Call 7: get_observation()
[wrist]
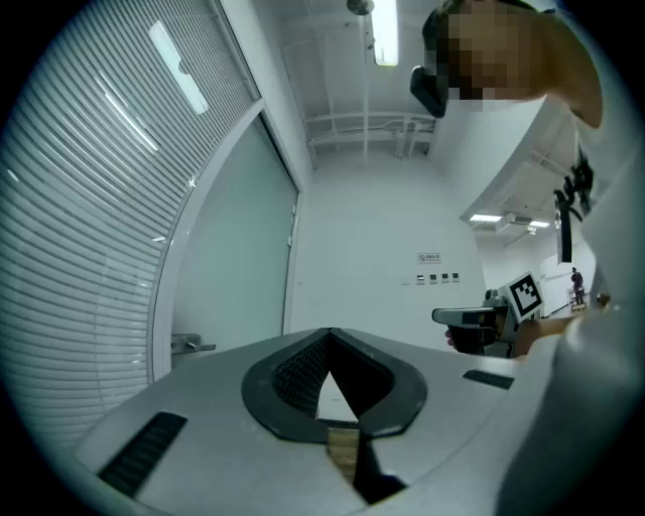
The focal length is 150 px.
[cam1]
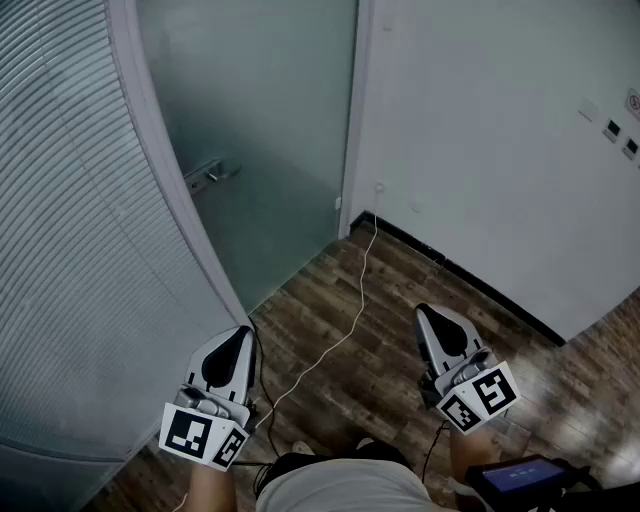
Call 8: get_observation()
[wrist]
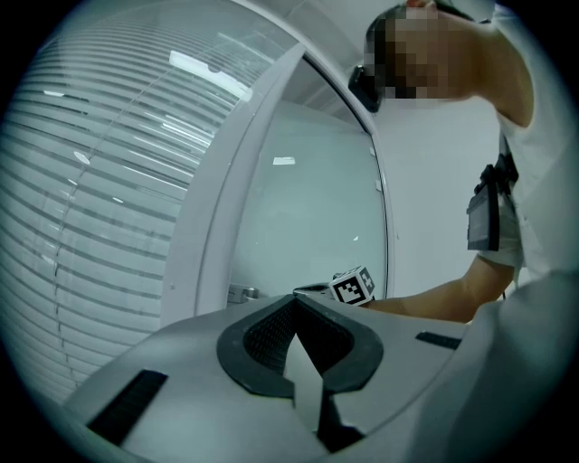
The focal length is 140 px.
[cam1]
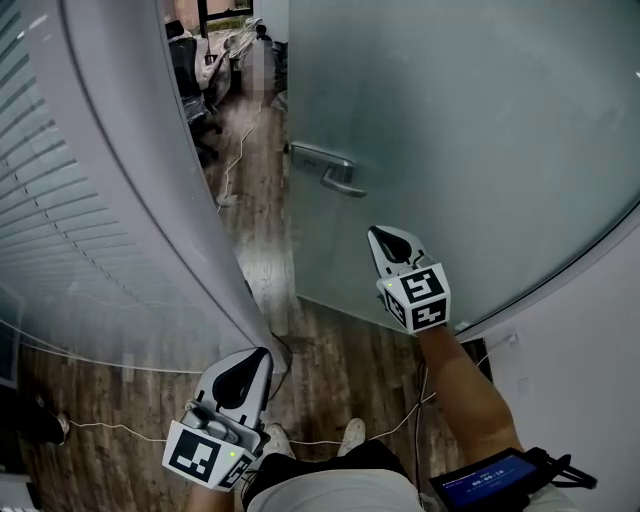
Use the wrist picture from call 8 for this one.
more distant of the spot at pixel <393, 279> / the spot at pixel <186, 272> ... the spot at pixel <393, 279>
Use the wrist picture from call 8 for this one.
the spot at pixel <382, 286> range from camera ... 2.2 feet
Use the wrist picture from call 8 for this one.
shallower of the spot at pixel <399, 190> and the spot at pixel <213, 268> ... the spot at pixel <213, 268>
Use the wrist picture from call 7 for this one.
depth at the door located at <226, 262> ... 2.1 feet
